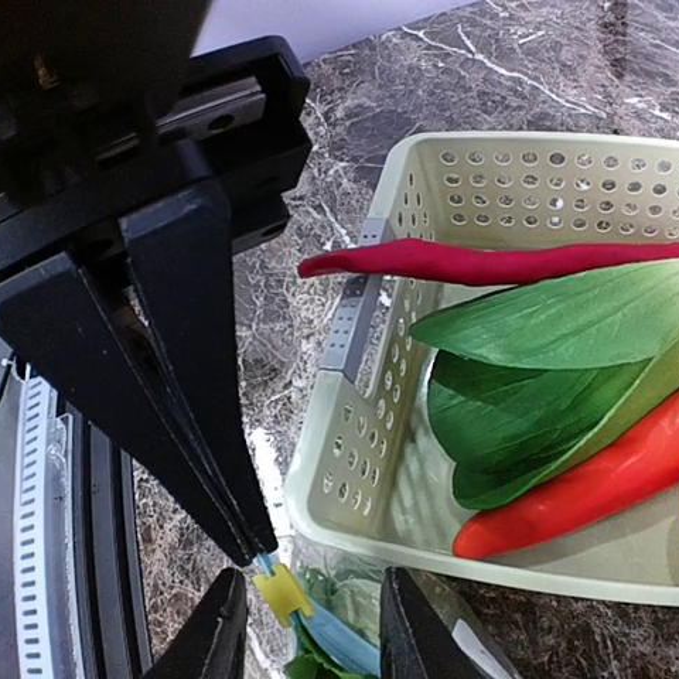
[request] How far would the fingers have to move in a straight line to touch the basket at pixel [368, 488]?
Options: 2.8 centimeters | 1.3 centimeters | 5.9 centimeters | 12.7 centimeters
[reply] 12.7 centimeters
